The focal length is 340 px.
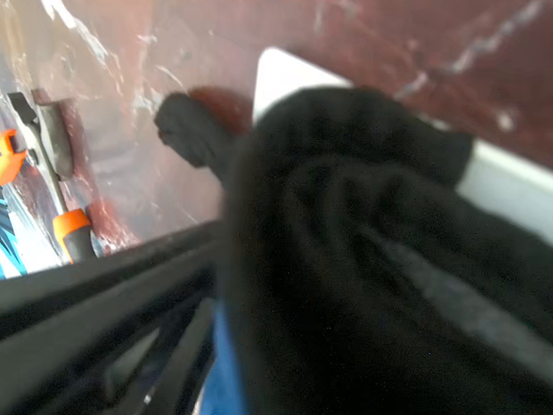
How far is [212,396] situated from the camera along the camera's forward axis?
0.066 metres

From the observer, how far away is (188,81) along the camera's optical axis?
0.098 metres

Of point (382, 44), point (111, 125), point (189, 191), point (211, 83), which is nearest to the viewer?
point (382, 44)

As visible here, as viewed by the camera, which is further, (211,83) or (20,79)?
(20,79)

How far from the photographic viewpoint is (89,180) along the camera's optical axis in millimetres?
190

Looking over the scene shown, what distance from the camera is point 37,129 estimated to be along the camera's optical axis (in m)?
0.200

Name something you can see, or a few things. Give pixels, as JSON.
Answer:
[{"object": "bunched cloth", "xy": [411, 285]}]

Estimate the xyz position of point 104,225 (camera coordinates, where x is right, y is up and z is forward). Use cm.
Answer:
(-10.2, -0.9, 19.8)

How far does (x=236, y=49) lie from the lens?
0.081 meters

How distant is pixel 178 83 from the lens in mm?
102

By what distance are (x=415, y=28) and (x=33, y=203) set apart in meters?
0.379

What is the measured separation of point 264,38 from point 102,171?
0.431 ft

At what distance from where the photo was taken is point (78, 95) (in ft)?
0.520

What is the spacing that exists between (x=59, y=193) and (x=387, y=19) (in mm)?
214

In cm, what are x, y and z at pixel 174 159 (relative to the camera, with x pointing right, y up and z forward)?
(-3.6, 1.6, 11.9)

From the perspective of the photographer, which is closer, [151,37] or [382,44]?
[382,44]

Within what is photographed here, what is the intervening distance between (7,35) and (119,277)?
210 mm

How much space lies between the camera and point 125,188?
6.20 inches
